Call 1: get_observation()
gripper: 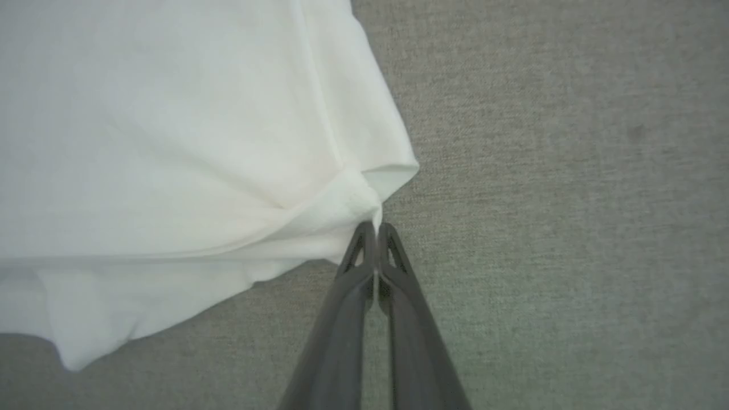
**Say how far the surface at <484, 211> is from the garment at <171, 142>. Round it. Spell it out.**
thirteen centimetres

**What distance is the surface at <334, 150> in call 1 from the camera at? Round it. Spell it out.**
eleven centimetres

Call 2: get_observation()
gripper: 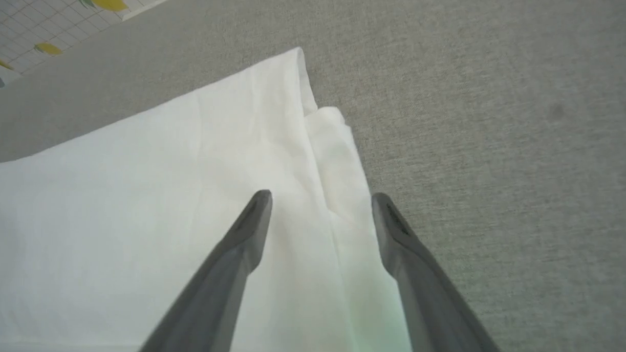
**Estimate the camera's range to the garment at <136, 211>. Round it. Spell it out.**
sixteen centimetres

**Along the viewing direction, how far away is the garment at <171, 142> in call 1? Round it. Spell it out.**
twelve centimetres

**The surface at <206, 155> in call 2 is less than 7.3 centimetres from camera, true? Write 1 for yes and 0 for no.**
0

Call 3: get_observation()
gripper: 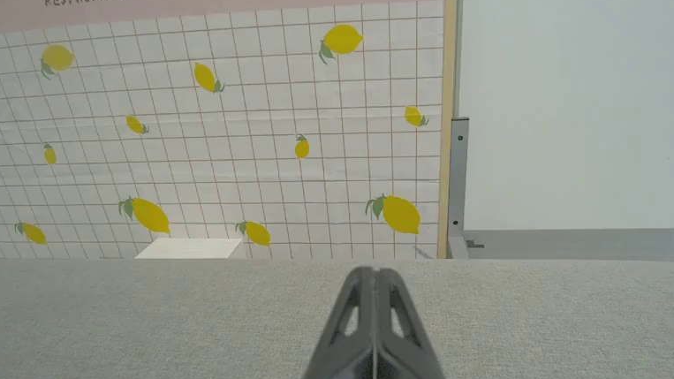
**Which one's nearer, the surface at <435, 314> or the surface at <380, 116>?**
the surface at <435, 314>

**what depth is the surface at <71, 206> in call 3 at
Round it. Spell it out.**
one hundred eight centimetres

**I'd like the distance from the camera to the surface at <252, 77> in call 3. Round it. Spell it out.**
eighty-nine centimetres

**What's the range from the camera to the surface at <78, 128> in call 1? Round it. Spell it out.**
twelve centimetres

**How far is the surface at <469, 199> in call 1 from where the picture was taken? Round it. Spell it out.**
eleven centimetres

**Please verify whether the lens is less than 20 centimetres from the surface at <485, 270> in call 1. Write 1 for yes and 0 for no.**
1

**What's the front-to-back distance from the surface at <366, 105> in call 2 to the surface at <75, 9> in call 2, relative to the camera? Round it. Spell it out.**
fifty-seven centimetres

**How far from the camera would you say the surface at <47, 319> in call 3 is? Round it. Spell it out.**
thirty-eight centimetres

